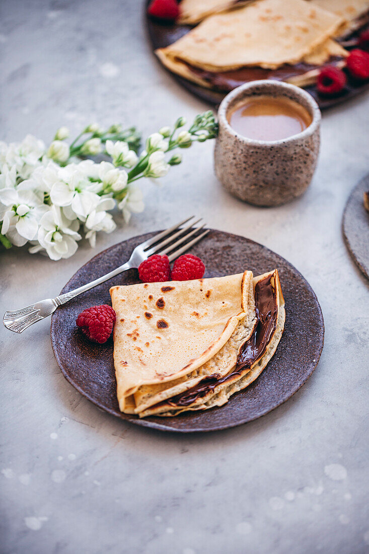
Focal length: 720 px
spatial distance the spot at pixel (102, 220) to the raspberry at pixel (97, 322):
10.1 cm
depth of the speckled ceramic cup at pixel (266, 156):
55.0 cm
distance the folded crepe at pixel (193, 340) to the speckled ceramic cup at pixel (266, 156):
16.0 cm
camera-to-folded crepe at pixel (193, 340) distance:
48.5 cm
